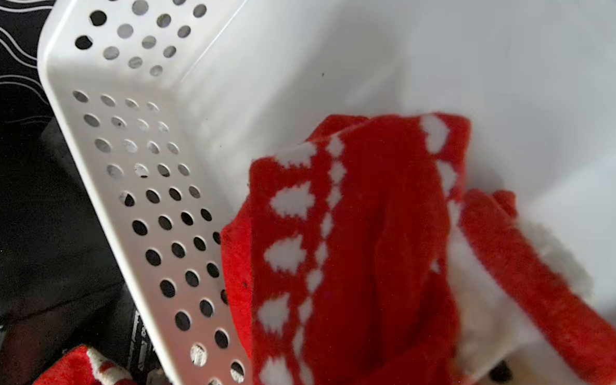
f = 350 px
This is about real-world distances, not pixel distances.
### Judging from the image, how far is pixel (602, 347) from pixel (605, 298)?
The actual distance between pixel (602, 347) and pixel (605, 298) is close to 6.7 cm.

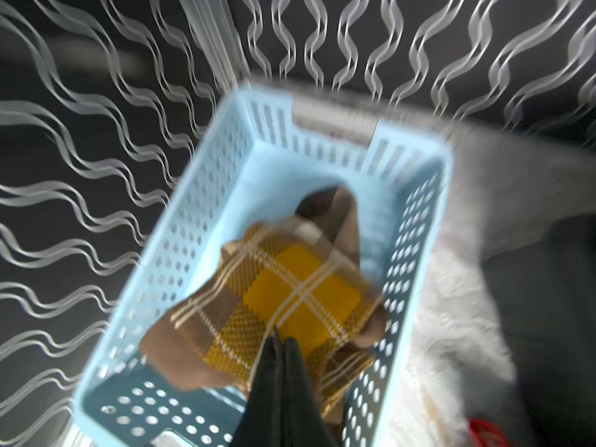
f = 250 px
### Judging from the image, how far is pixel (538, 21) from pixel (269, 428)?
The actual distance between pixel (538, 21) and pixel (269, 428) is close to 34.3 cm.

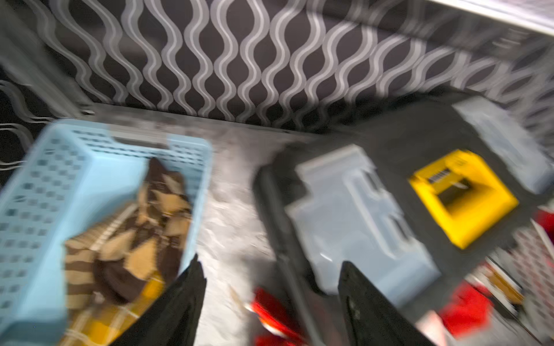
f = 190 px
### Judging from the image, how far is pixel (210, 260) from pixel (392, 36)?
The actual distance between pixel (210, 260) and pixel (392, 36) is close to 41.5 cm.

